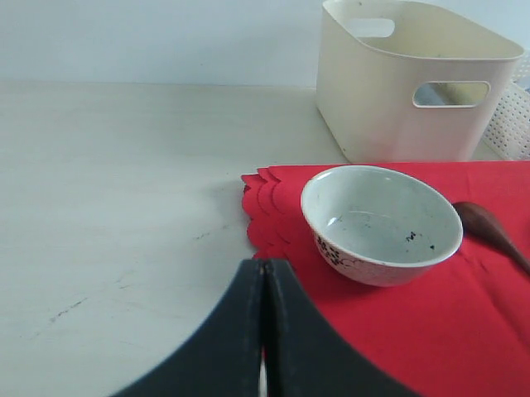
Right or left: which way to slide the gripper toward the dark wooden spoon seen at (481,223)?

right

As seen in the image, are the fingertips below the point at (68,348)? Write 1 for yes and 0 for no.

0

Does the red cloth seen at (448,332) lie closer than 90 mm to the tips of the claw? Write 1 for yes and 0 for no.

0

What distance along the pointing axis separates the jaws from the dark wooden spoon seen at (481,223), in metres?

0.224

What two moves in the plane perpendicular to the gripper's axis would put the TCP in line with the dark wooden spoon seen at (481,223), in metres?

right: 0.189, down: 0.091

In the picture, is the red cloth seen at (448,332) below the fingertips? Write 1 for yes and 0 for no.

1

